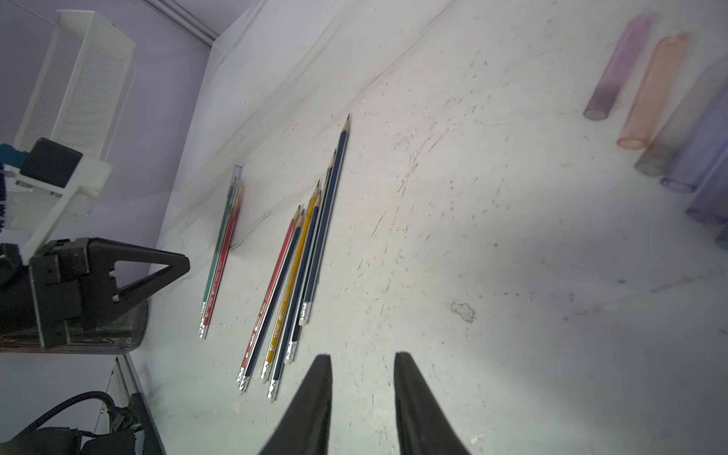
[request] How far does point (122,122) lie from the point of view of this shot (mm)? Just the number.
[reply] 565
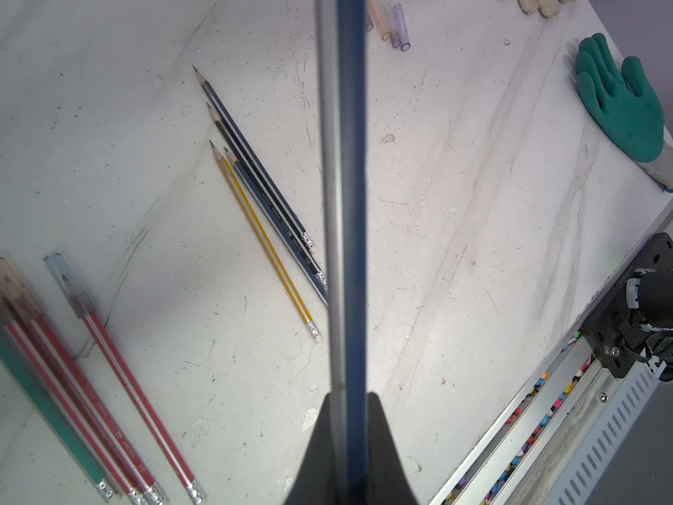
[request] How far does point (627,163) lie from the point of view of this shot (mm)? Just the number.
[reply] 371
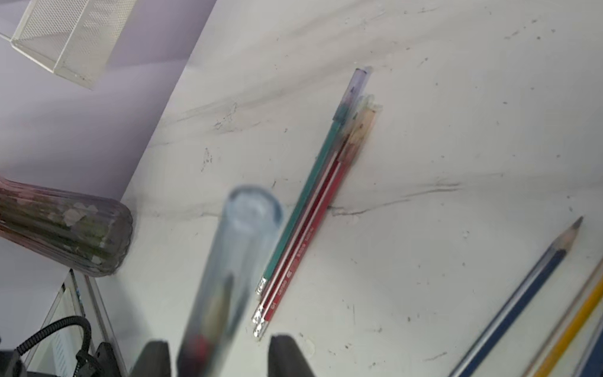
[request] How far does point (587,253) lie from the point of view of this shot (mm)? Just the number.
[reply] 235
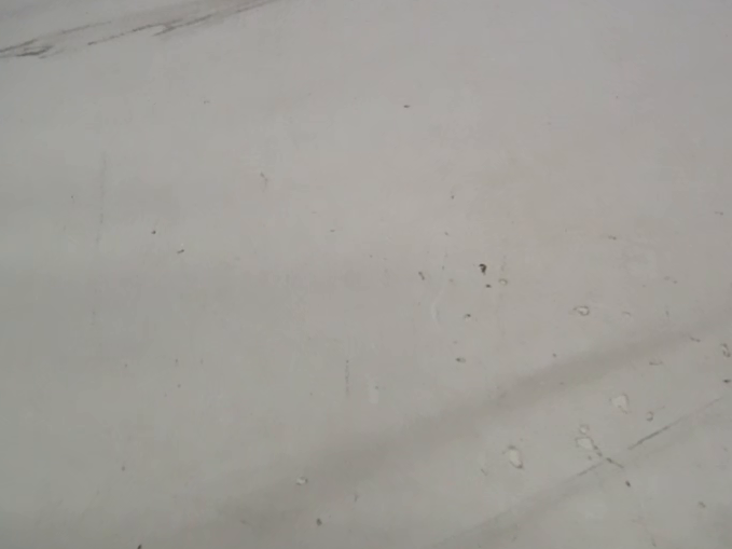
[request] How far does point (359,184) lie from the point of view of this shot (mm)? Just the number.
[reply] 260
